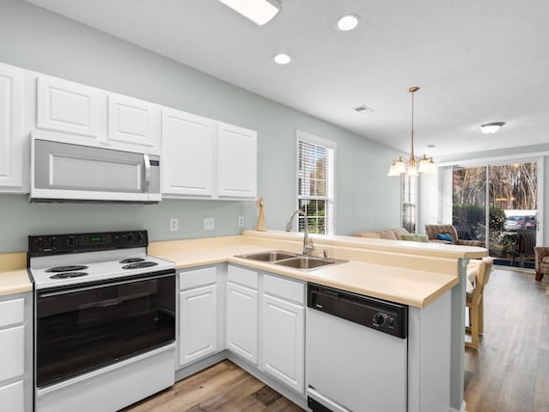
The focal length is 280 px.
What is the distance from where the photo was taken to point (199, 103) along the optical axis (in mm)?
2923

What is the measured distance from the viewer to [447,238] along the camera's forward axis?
6.25 metres

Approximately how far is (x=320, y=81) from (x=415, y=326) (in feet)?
8.66

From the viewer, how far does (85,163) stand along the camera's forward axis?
189 cm

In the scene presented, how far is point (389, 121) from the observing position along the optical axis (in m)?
4.42

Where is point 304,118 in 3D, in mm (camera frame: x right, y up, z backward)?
(442, 1281, -4121)

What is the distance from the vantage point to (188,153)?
2449 millimetres

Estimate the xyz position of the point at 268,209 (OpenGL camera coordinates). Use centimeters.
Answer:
(-7, -5, -357)

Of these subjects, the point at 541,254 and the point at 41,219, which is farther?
the point at 541,254

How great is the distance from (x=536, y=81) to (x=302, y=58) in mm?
2582

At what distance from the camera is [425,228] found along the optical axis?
7098 mm

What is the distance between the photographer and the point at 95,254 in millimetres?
2133

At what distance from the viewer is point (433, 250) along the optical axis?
5.75 feet

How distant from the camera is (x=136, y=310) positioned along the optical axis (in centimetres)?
184

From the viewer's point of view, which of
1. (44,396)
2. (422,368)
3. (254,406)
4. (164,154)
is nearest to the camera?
(422,368)

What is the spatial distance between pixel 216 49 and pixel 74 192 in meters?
1.65

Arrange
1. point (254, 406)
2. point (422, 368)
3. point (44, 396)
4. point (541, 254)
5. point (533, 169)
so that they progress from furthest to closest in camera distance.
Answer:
point (533, 169)
point (541, 254)
point (254, 406)
point (44, 396)
point (422, 368)

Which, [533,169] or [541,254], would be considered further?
[533,169]

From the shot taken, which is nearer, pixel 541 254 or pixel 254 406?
pixel 254 406

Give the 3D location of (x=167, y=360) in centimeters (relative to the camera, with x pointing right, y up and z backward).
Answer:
(-75, -109, -202)

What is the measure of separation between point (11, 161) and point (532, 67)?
428 cm

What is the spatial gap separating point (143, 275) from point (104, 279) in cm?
22

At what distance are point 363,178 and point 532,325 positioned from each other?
317cm
